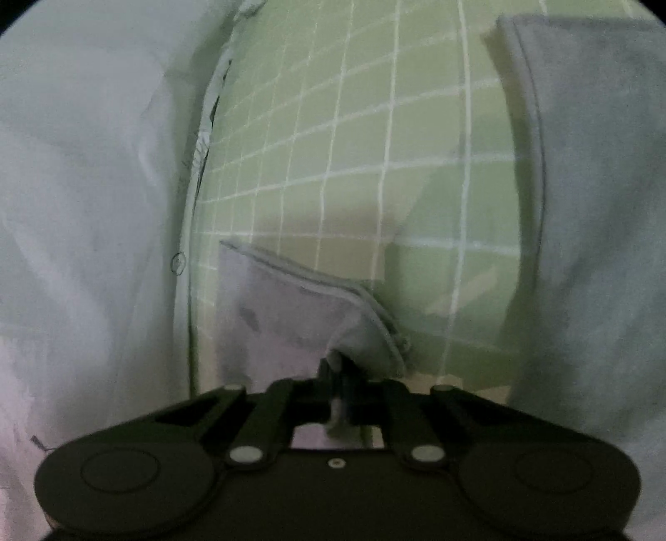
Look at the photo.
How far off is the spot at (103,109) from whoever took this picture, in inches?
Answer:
Estimated at 8.1 in.
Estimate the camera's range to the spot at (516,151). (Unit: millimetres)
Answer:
About 89 mm from the camera.
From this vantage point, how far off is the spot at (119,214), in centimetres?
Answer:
25.8 cm.
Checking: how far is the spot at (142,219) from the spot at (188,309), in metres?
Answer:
I get 0.123 m.
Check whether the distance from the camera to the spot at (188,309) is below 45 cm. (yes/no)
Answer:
Yes
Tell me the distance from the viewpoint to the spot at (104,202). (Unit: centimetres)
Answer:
About 24.1 cm from the camera.
